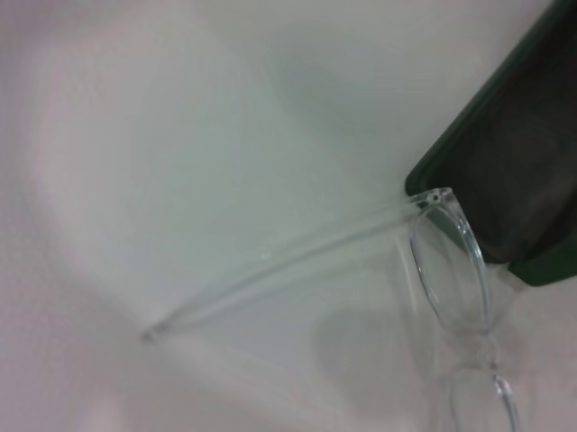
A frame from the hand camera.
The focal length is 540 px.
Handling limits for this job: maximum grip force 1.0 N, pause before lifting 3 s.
From this vantage point, how far off is pixel (528, 58)?
Answer: 29.7 cm or so.
Estimate the real-world distance between the case seen at (514, 162) and pixel (28, 178).
Answer: Straight line: 23.9 cm.
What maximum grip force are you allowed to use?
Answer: You may use a grip force of at most 1.0 N.
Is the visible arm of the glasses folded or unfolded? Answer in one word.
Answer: Unfolded
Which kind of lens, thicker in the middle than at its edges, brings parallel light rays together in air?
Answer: A convex lens
What's the camera's distance to pixel (28, 178)?
Answer: It's roughly 24.8 cm from the lens.
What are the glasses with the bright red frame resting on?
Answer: The frame is clear, not red; they're on a white surface.
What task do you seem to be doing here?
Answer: Possibly picking up the glasses
What's the distance from my viewpoint to the case seen at (514, 162)?
Answer: 28.9 cm or so.
